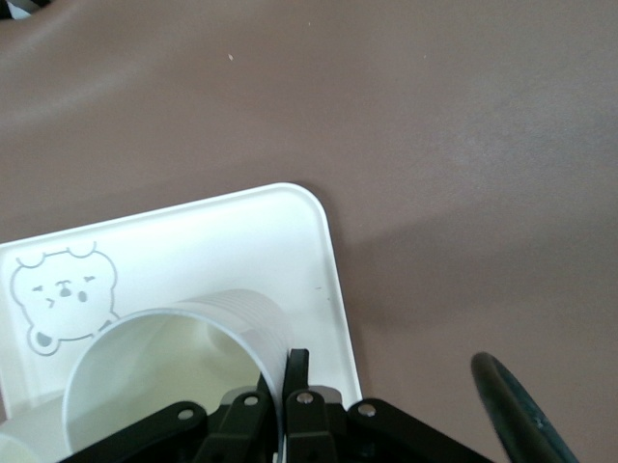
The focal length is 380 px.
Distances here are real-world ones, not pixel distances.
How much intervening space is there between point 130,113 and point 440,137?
0.25m

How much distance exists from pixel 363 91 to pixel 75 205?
25.8 cm

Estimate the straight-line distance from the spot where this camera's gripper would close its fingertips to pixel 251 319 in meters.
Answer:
0.03

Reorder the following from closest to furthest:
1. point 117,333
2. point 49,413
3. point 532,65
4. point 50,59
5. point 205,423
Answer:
point 205,423 < point 117,333 < point 532,65 < point 49,413 < point 50,59

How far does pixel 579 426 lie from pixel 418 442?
255mm

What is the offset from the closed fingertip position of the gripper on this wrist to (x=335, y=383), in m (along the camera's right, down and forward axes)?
(0.030, 0.057, 0.126)

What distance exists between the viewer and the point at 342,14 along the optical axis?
0.28 metres

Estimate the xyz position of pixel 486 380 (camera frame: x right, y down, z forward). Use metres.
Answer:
(0.082, 0.069, 0.173)

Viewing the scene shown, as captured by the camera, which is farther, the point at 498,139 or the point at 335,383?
the point at 335,383

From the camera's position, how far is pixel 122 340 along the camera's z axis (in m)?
0.14

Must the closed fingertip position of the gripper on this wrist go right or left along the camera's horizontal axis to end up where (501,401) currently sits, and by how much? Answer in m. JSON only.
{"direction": "right", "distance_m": 0.091}

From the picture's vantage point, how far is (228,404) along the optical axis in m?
0.12

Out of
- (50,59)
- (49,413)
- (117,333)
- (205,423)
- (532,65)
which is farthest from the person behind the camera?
(50,59)

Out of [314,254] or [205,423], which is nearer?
[205,423]

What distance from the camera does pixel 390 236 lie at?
280 mm

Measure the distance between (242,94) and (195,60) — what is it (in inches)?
1.88

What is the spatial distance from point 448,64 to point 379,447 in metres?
0.26

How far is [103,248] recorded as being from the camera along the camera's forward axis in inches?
12.37

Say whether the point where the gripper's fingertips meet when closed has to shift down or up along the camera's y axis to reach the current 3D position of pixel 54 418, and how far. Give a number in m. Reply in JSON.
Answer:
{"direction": "down", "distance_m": 0.079}

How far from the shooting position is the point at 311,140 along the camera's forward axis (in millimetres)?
285

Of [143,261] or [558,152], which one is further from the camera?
[143,261]

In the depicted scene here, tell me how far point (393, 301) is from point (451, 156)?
0.377 ft

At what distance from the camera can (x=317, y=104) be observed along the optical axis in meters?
0.28

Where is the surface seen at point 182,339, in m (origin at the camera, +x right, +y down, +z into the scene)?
(-0.062, 0.051, 0.180)

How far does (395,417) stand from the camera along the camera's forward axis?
0.11 metres

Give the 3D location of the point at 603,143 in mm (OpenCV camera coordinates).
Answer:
(201, -62, 255)

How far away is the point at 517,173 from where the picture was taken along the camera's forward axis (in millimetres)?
264
